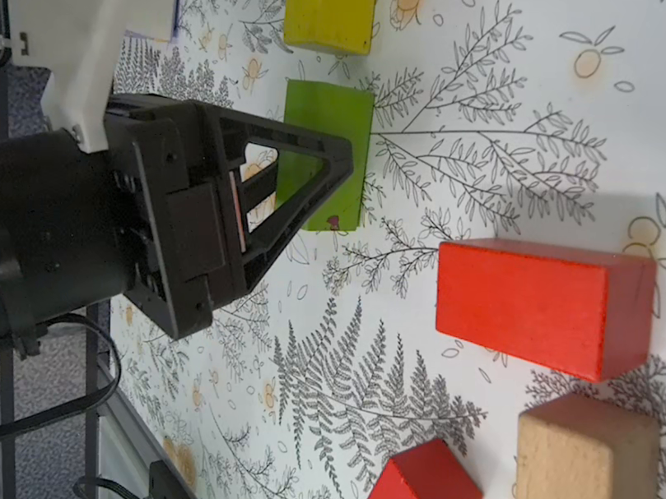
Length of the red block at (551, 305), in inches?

About 2.5 in, I think.

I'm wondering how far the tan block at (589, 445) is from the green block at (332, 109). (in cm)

It comes to 15.9 cm.

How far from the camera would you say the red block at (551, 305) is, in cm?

15.4 cm, roughly.

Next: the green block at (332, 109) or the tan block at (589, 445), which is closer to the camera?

The tan block, I think.

